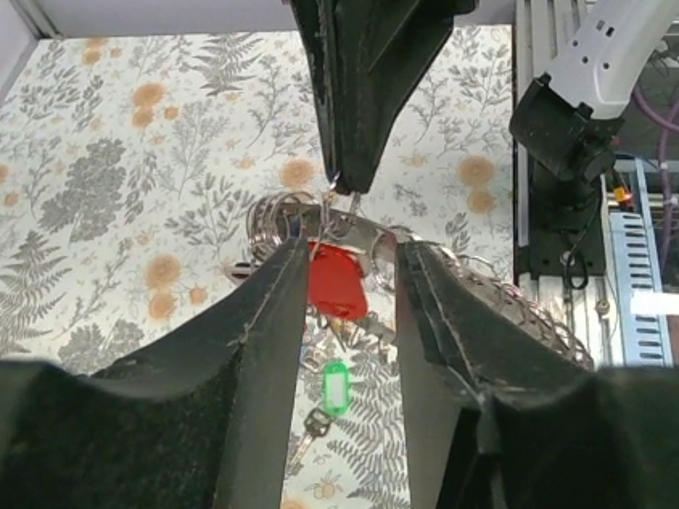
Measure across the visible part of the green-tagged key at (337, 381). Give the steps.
Real span ~ 4.8 cm
Edges: (337, 361), (337, 416)
Span in the image = 416 - 361 = 55 px
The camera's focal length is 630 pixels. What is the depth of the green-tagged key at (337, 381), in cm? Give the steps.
Depth = focal length * real span / span in the image = 630 * 4.8 / 55 = 55.0 cm
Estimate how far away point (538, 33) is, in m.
0.801
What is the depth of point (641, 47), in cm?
49.2
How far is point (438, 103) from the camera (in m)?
0.754
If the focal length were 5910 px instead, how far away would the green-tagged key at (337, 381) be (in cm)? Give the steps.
Depth = focal length * real span / span in the image = 5910 * 4.8 / 55 = 515.8 cm
